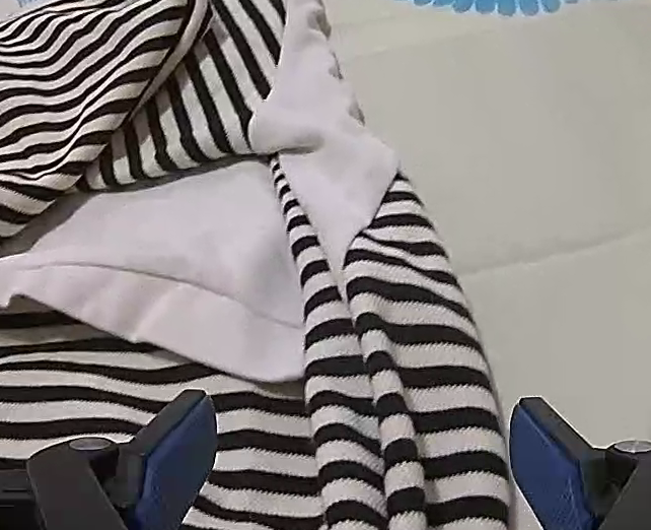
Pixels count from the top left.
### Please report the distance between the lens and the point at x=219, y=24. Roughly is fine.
The point at x=219, y=24 sits about 0.43 m away.

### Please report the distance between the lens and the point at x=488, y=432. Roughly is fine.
The point at x=488, y=432 sits about 0.24 m away.

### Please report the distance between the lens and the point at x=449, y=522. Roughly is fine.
The point at x=449, y=522 sits about 0.23 m away.

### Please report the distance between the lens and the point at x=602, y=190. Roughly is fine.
The point at x=602, y=190 sits about 0.32 m away.

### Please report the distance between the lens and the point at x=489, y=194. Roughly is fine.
The point at x=489, y=194 sits about 0.34 m away.

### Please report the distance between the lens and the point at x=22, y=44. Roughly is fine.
The point at x=22, y=44 sits about 0.45 m away.

